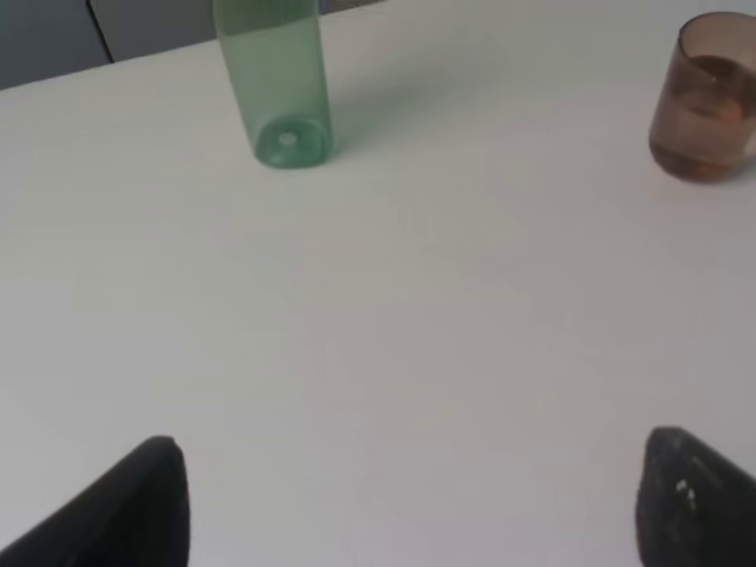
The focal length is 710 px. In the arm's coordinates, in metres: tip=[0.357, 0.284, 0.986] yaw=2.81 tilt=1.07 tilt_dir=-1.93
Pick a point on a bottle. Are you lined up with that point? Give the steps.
Bottle: pixel (279, 88)
Spot straight below the gripper: below the image
Gap right in the image ≈ -0.060 m
Gap up in the image ≈ 0.341 m
Image right, in the arm's axes = (cos(yaw), sin(yaw)) = (cos(2.81), sin(2.81)) = (-0.946, 0.326)
Image up, in the arm's axes = (-sin(yaw), cos(yaw)) = (-0.326, -0.946)
Move = gap right * image right + gap up * image up = -0.060 * (-0.946, 0.326) + 0.341 * (-0.326, -0.946) = (-0.054, -0.342) m
Target = tip + move = (0.357, 0.284) + (-0.054, -0.342) = (0.303, -0.058) m
Length of the move = sqrt((-0.054)^2 + (-0.342)^2) = 0.346 m
Lined up (within 0.02 m)? 0.346 >= 0.02, so no
